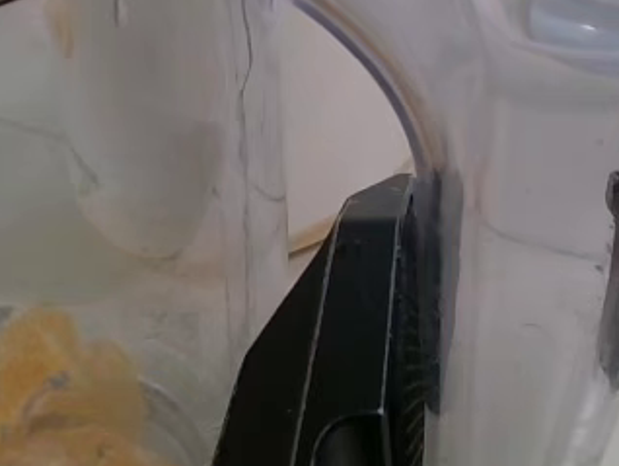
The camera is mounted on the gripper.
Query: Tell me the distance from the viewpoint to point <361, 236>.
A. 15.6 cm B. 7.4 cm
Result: B. 7.4 cm
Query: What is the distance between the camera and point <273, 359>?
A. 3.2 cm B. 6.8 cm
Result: B. 6.8 cm
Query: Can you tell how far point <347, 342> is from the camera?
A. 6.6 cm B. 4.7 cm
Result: A. 6.6 cm
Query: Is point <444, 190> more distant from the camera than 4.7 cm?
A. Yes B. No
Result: A. Yes
